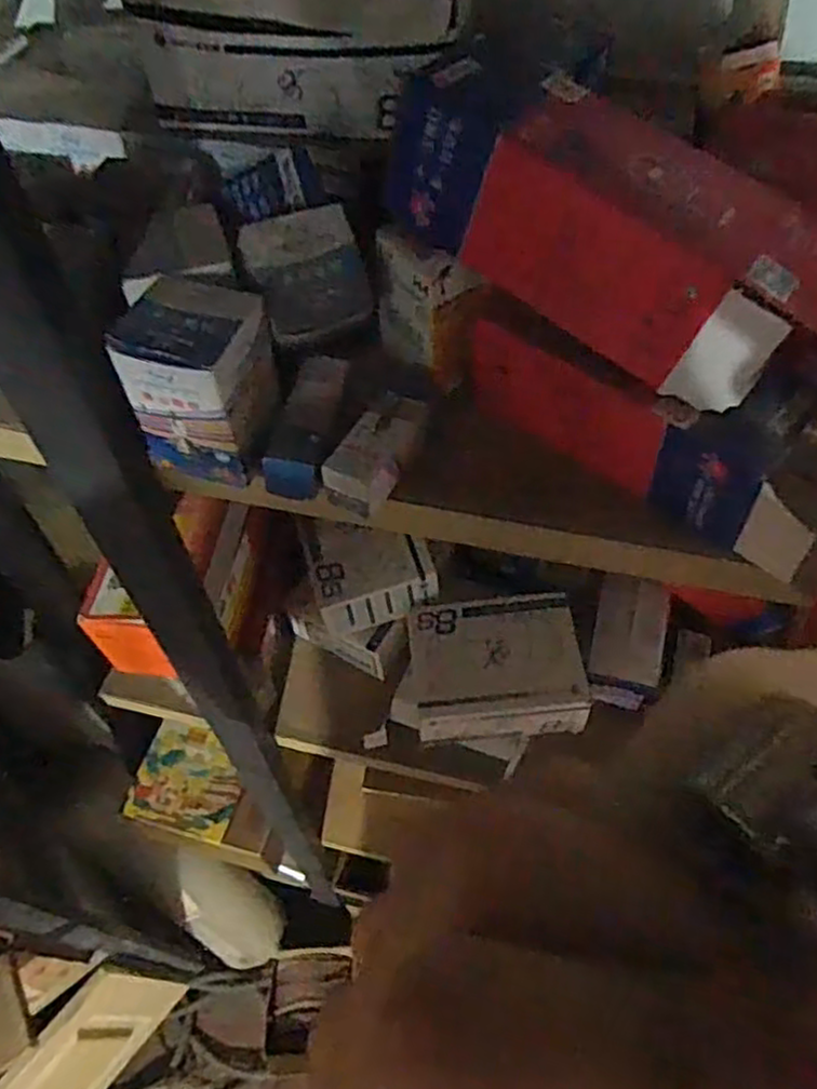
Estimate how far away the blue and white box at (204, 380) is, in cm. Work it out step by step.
Opposite edges: (192, 280), (193, 475)
True size ≈ 8.2 cm
Size in the image = sqrt((193 - 192)^2 + (475 - 280)^2) = 195 px
Focal length ≈ 770 px
Depth = focal length * true size / size in the image = 770 * 8.2 / 195 = 32.4 cm
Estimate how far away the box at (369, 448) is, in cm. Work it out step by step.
Opposite edges: (411, 398), (339, 505)
True size ≈ 5.7 cm
Size in the image = sqrt((411 - 339)^2 + (505 - 398)^2) = 129 px
Depth = focal length * true size / size in the image = 770 * 5.7 / 129 = 34.0 cm
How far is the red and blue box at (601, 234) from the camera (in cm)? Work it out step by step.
Opposite edges: (402, 98), (816, 331)
True size ≈ 18.6 cm
Size in the image = sqrt((816 - 402)^2 + (331 - 98)^2) = 475 px
Depth = focal length * true size / size in the image = 770 * 18.6 / 475 = 30.2 cm
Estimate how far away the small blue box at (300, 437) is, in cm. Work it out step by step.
Opposite edges: (327, 355), (282, 497)
True size ≈ 6.7 cm
Size in the image = sqrt((327 - 282)^2 + (497 - 355)^2) = 149 px
Depth = focal length * true size / size in the image = 770 * 6.7 / 149 = 34.6 cm
